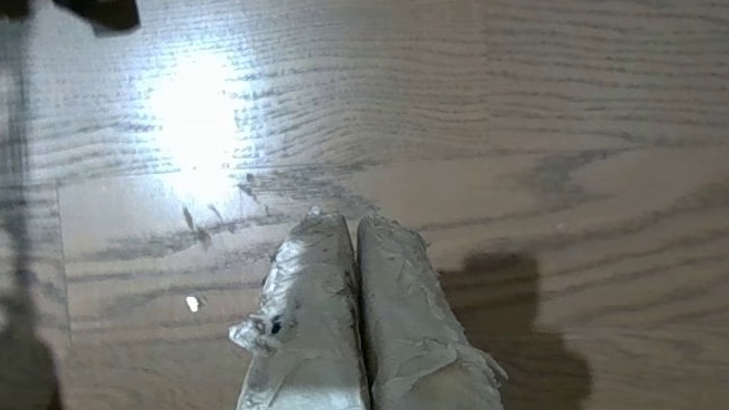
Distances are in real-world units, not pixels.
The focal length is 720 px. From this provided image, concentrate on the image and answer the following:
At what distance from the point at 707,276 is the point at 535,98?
0.601 feet

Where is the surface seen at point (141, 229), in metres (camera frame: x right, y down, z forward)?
(-0.167, 0.019, 0.524)

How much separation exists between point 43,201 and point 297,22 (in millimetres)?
229

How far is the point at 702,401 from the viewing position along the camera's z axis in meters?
0.555

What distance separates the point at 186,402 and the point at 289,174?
0.191m

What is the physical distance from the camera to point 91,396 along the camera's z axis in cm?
52.2

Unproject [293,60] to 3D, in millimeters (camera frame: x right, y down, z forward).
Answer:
(-53, -103, 530)

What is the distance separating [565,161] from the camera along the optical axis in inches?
21.32

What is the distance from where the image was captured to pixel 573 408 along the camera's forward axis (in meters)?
0.548

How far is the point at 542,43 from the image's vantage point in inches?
21.24

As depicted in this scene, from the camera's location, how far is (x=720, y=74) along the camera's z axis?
547mm

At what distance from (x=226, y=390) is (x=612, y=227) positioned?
31.1 centimetres

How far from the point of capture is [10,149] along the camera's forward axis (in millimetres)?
517

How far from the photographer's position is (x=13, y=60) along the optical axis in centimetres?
51.7

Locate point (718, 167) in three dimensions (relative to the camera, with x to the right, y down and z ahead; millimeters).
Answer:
(253, -25, 549)

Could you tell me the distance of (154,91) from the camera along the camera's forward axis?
20.63 inches

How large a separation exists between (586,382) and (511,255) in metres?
0.113

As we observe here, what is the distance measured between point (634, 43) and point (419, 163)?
0.565ft
